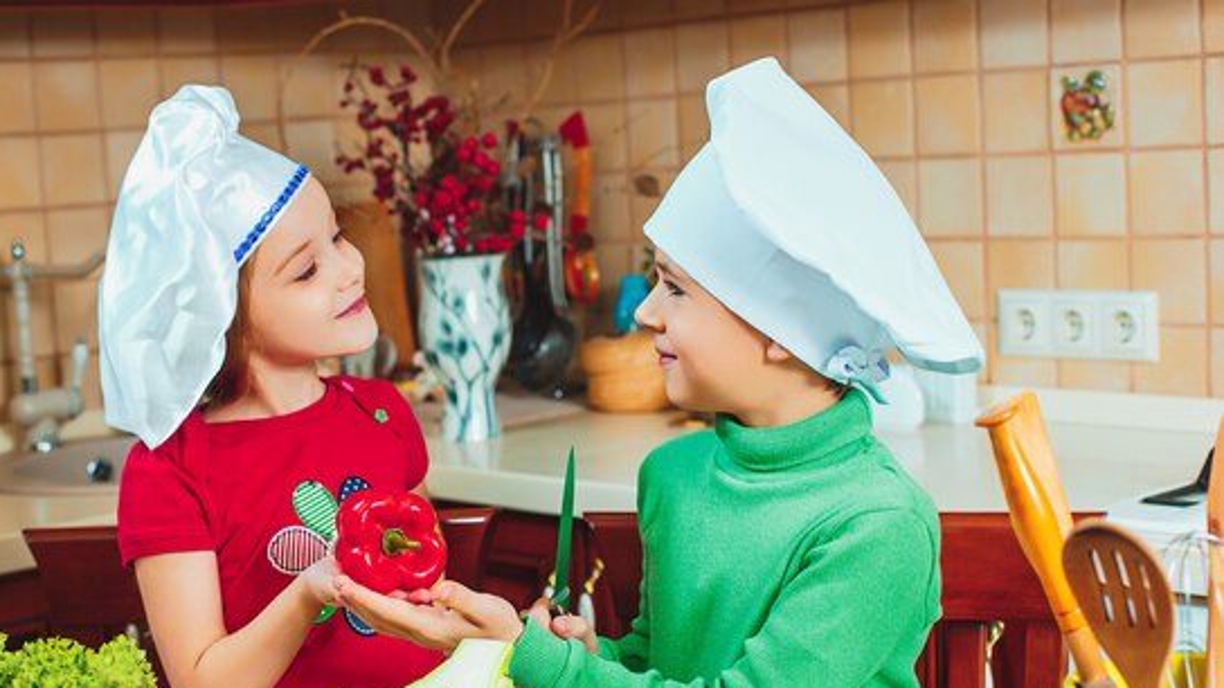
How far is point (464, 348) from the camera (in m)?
2.848
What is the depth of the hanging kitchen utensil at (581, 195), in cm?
320.9
